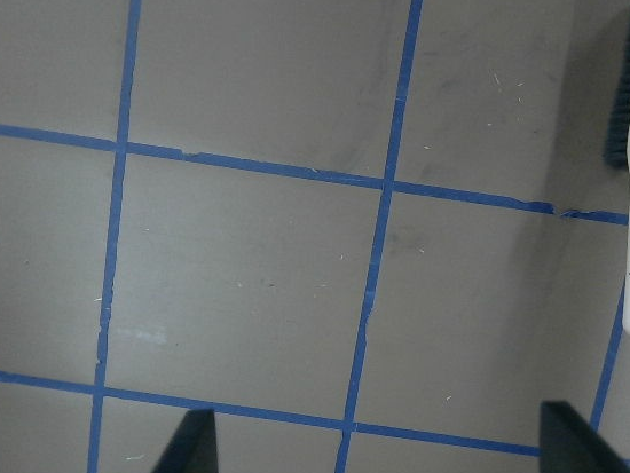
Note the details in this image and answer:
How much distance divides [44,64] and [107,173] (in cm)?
10.9

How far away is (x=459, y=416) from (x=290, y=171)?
0.29 meters

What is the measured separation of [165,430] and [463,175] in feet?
1.24

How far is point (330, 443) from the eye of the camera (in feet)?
1.73

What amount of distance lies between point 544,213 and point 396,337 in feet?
0.59

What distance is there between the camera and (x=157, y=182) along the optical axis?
491 mm

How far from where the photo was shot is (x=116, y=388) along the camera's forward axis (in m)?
0.53

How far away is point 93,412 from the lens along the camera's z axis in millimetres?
533

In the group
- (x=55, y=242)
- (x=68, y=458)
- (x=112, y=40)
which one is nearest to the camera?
(x=112, y=40)

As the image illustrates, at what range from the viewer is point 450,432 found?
1.707 ft

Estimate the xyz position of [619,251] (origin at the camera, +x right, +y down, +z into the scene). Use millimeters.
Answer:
(282, 14, 483)

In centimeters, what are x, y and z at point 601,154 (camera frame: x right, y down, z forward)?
(25.9, -7.4, 46.9)

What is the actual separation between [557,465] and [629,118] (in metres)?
0.42

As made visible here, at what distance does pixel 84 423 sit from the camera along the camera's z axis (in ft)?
1.75

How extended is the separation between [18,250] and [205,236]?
0.580 feet

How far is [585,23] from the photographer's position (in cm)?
45.0

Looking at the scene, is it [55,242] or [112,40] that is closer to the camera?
[112,40]

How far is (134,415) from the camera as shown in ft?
1.74

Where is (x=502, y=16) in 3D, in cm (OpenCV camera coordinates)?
(16.3, -19.1, 45.3)

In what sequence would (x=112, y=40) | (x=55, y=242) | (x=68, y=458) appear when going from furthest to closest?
(x=68, y=458)
(x=55, y=242)
(x=112, y=40)

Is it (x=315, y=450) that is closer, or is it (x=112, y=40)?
(x=112, y=40)

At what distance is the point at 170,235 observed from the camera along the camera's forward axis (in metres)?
0.50
